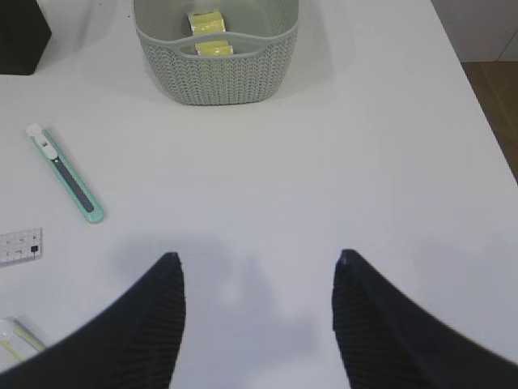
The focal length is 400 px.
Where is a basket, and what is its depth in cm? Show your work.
Position in the image: (218, 61)
Edge pixels: (144, 53), (292, 53)
Size in the image = 292 − 144 = 148 px
Real size ≈ 13.6 cm
Distance from the camera = focal length × real size ÷ size in the image = 400 × 13.6 ÷ 148 = 36.8 cm
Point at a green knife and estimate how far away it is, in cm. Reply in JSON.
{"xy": [65, 172], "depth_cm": 36.2}
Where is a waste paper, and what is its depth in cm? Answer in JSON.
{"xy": [207, 23], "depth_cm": 46.3}
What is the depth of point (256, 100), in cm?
42.1
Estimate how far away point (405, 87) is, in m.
0.441
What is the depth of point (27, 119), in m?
0.404
